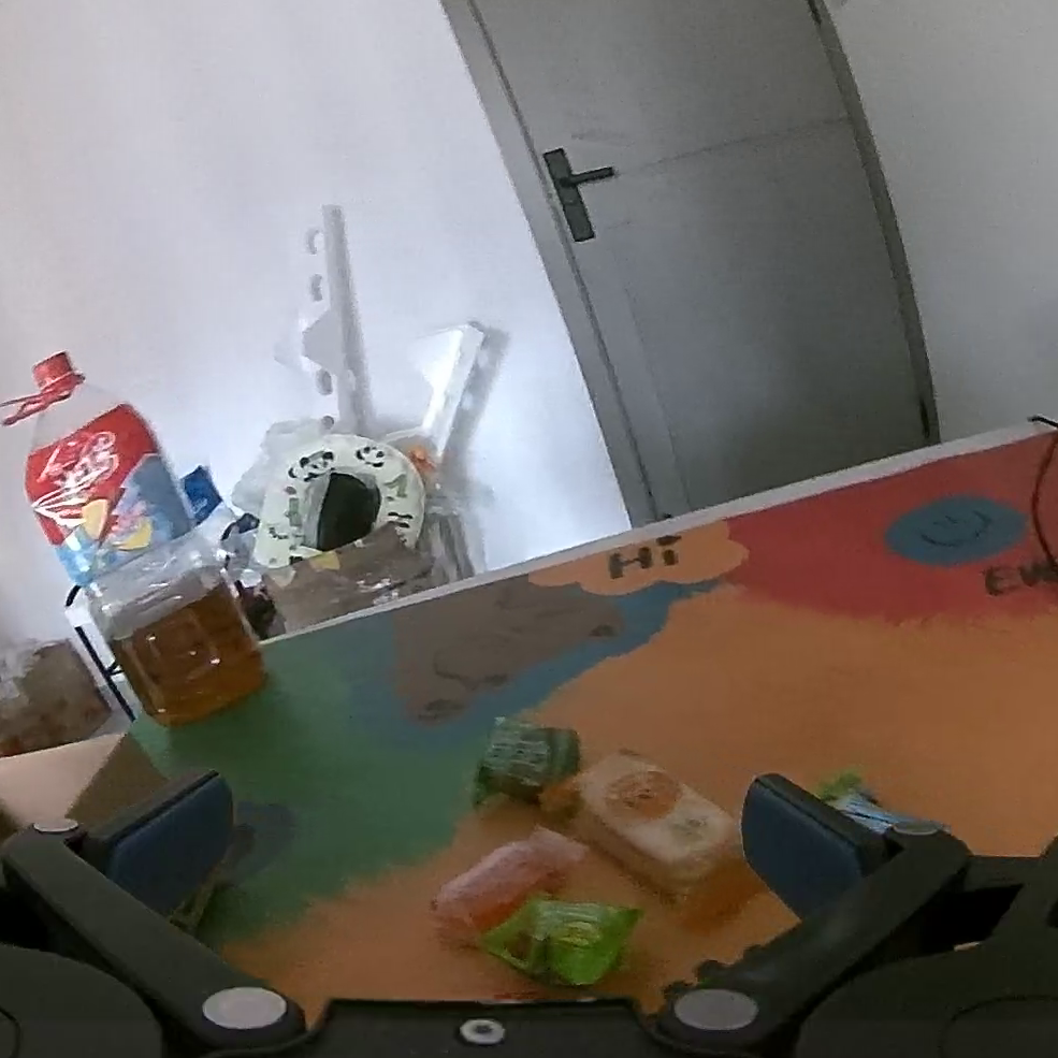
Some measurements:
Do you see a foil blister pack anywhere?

no

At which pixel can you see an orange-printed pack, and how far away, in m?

(660, 819), 0.303 metres

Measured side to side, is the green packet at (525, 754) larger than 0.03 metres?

yes

